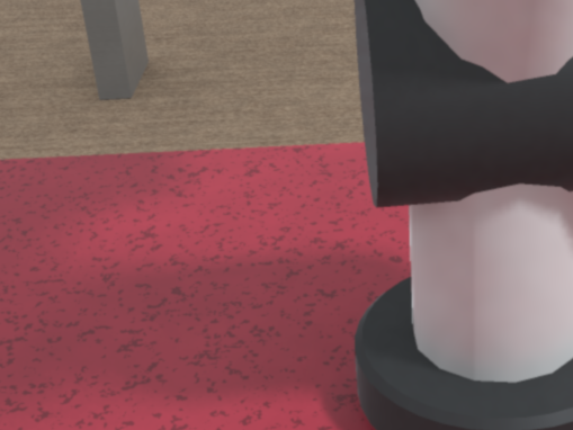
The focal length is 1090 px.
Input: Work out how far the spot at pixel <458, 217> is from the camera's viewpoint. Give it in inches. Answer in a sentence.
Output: The spot at pixel <458, 217> lies at roughly 17.9 inches from the camera.
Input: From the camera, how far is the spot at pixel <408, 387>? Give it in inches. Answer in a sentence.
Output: The camera is separated from the spot at pixel <408, 387> by 19.3 inches.
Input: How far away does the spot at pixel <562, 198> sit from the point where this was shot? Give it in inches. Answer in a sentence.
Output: From the viewpoint of this photo, the spot at pixel <562, 198> is 17.6 inches away.
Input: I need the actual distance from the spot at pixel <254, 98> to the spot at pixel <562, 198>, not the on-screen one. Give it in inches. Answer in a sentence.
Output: In the real scene, the spot at pixel <254, 98> and the spot at pixel <562, 198> are separated by 100.2 inches, point to point.
